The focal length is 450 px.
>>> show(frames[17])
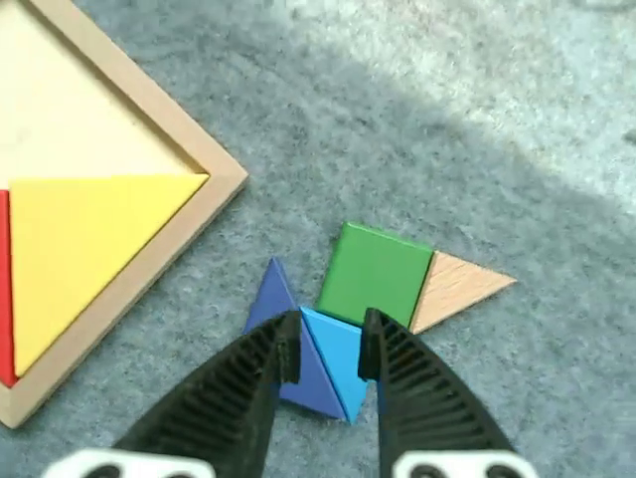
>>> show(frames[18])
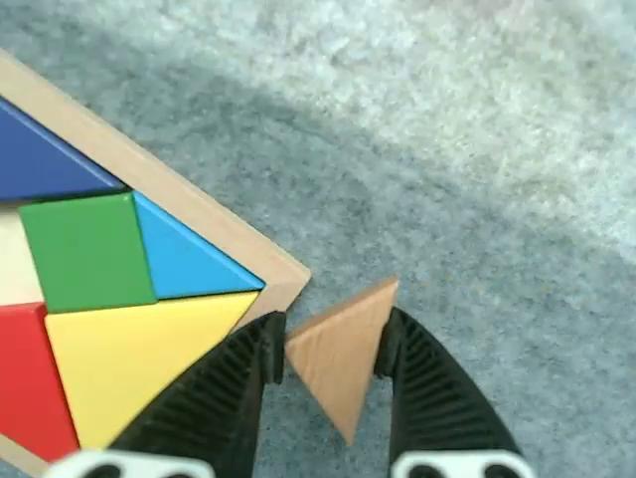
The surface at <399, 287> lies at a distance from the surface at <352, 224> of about 0.03 meters.
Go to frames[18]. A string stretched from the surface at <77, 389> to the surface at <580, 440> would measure 0.17 meters.
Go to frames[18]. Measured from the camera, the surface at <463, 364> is 0.15 meters away.
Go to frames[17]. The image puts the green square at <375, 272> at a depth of 0.17 meters.
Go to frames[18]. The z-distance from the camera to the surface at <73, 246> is 0.14 meters.
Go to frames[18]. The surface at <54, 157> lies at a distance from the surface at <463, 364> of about 0.15 meters.
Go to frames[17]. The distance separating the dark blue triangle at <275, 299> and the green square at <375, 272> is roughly 0.04 meters.
